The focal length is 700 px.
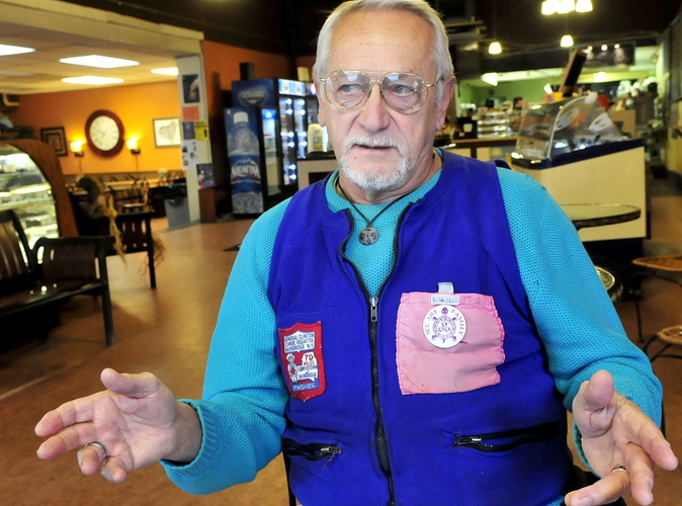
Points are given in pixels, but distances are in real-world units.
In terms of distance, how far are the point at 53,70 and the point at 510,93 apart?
13.4 m

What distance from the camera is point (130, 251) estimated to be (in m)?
6.79

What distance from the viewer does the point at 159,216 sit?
14.3m

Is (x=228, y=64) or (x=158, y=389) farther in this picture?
(x=228, y=64)

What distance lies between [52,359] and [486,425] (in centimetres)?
393

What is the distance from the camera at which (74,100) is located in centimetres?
1743

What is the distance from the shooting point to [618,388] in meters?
1.13

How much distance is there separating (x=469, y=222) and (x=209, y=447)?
63 cm

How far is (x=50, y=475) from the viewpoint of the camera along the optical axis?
2.94 metres

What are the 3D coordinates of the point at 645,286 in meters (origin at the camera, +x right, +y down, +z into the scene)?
(2.39, 0.27, 5.46)

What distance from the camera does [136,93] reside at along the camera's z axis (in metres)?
16.8

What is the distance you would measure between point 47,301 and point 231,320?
3.40 meters

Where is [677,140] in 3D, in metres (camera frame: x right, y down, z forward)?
(6.10, -2.04, 12.62)

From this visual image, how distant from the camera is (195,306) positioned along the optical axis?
228 inches

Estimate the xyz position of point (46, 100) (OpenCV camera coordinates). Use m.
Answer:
(-7.36, -3.80, 17.78)

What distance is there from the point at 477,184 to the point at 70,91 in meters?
17.9

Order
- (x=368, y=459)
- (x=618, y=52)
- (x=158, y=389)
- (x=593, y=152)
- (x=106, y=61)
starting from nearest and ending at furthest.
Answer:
(x=158, y=389)
(x=368, y=459)
(x=593, y=152)
(x=106, y=61)
(x=618, y=52)

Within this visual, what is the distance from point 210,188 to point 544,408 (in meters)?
10.9

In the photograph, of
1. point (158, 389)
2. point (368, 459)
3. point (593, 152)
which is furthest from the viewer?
point (593, 152)

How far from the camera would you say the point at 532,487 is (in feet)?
4.17

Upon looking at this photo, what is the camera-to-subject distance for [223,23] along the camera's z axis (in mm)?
12206

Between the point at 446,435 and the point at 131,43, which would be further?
the point at 131,43

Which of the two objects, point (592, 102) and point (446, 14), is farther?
point (446, 14)
